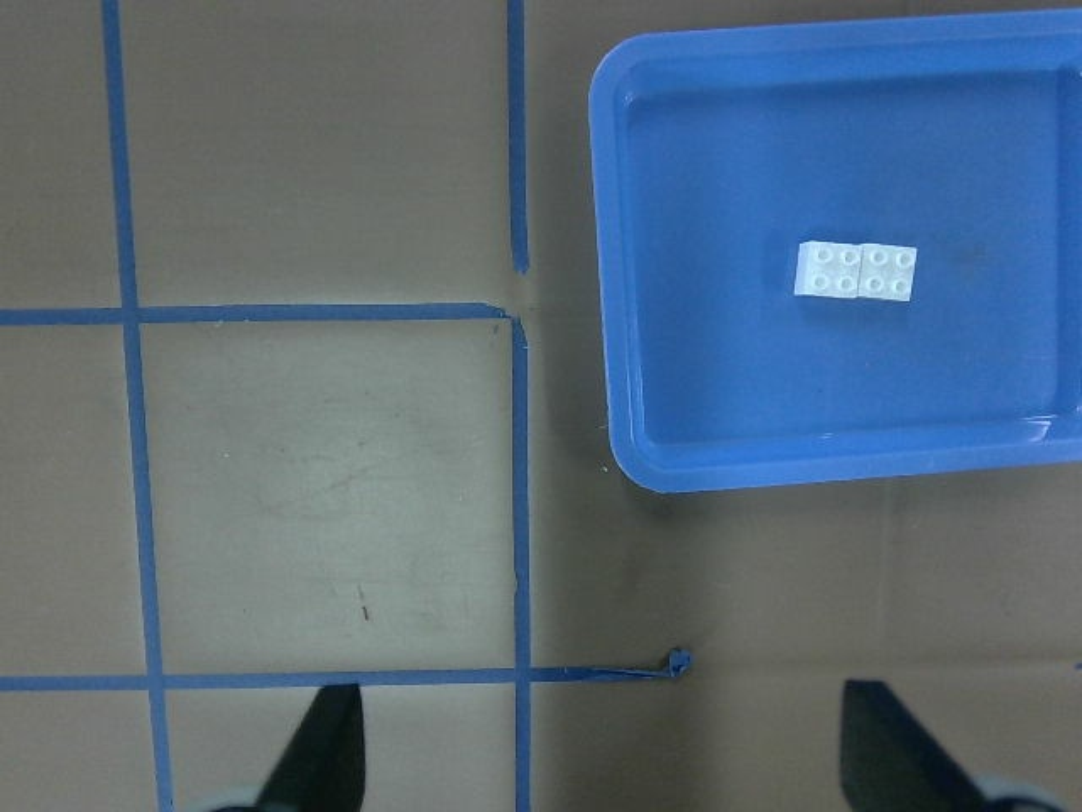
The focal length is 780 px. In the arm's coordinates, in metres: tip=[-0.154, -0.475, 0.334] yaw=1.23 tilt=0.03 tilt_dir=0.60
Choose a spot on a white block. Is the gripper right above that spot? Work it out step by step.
White block: pixel (829, 266)
Spot straight below the gripper: (552, 433)
Gap right in the picture ≈ 0.165 m
Gap up in the picture ≈ 0.103 m
Picture right, in the arm's axes = (cos(yaw), sin(yaw)) = (cos(1.23), sin(1.23)) = (0.334, 0.942)
Picture up, in the arm's axes = (-sin(yaw), cos(yaw)) = (-0.942, 0.334)
Move = gap right × picture right + gap up × picture up = 0.165 × (0.334, 0.942) + 0.103 × (-0.942, 0.334) = (-0.042, 0.190) m
Goal = tip + move = (-0.154, -0.475) + (-0.042, 0.190) = (-0.196, -0.285) m
Distance to move = √((-0.042)² + 0.190²) = 0.195 m
Lined up (within 0.02 m)? 0.195 ≥ 0.02, so no
